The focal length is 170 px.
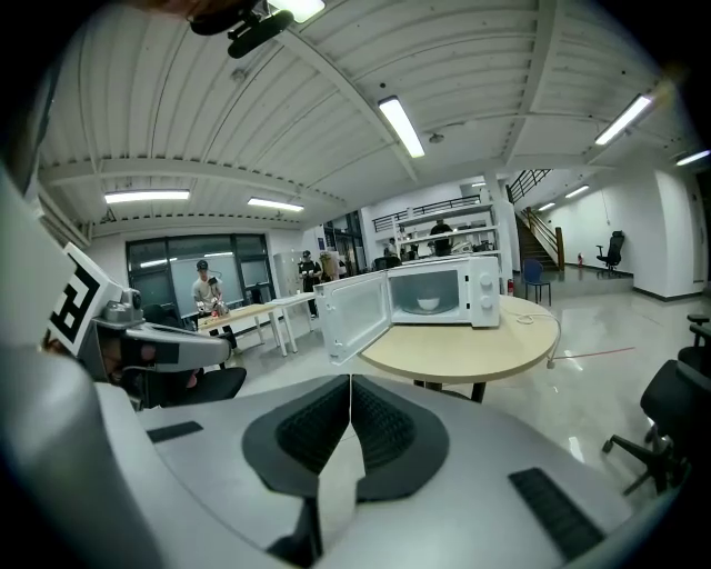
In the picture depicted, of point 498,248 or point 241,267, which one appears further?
point 241,267

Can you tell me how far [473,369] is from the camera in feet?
1.13

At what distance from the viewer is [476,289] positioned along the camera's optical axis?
51.4 cm

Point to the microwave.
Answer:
(480, 291)

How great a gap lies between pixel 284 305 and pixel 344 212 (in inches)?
130.61

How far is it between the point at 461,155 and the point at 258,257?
18.301 feet

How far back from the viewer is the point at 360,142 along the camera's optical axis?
6.678 feet

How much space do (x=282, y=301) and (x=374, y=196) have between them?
3359 mm

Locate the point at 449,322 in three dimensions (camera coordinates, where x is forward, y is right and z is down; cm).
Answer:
(61.7, 39.0, 11.8)

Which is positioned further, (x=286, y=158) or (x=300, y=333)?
(x=300, y=333)

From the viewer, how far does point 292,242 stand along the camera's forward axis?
5140mm

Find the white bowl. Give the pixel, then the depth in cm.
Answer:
(428, 302), 70.6 cm

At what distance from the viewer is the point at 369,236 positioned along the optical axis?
5.81 metres

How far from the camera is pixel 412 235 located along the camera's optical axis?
344.3 centimetres

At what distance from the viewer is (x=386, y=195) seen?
12.155 feet

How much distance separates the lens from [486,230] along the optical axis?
2516 millimetres

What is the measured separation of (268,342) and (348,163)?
3.59 meters

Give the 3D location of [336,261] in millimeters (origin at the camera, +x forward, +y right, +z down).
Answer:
(5818, -561, -1109)

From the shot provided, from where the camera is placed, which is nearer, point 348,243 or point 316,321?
point 316,321

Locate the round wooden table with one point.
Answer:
(478, 347)
